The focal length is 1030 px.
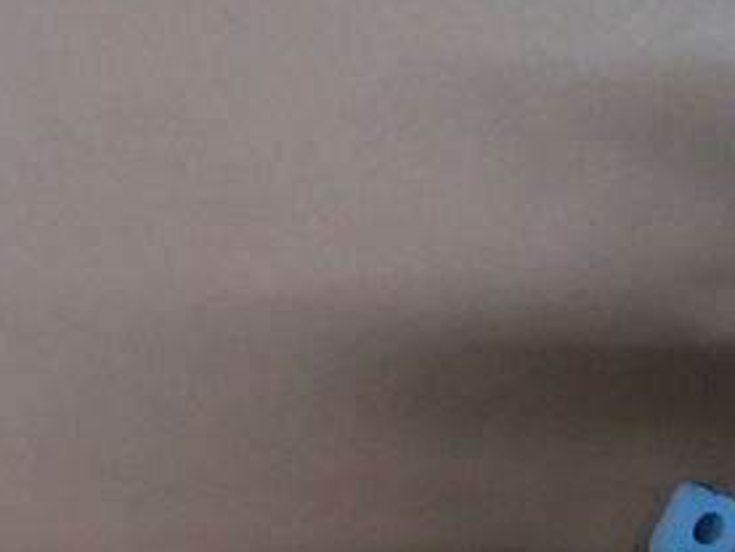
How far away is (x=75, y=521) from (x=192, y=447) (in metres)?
0.046

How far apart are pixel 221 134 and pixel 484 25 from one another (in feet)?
0.278

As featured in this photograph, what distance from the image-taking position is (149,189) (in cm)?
31.7

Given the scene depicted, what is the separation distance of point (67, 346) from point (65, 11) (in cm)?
10.1

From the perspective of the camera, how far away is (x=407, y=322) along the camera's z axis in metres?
0.334

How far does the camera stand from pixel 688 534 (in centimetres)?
34.9

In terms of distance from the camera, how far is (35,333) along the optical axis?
0.315 meters

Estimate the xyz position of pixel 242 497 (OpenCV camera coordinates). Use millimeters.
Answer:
(-41, 73, 331)

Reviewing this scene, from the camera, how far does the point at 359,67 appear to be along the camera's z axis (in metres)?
0.324

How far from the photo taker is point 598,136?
33.8 centimetres

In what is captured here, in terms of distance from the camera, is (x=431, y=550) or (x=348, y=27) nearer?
(x=348, y=27)

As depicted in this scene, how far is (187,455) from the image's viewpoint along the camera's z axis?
32.7 centimetres

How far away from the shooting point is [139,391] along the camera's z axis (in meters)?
0.322

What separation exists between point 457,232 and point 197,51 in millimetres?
97

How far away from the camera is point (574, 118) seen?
0.337m

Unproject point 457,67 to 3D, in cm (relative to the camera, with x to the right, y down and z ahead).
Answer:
(2.5, -6.2, 32.9)

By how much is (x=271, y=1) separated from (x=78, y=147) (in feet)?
0.237

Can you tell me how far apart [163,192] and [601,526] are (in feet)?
0.594

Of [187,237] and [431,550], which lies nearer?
[187,237]

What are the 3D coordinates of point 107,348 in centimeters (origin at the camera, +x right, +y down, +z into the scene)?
(-8.3, 2.3, 31.9)
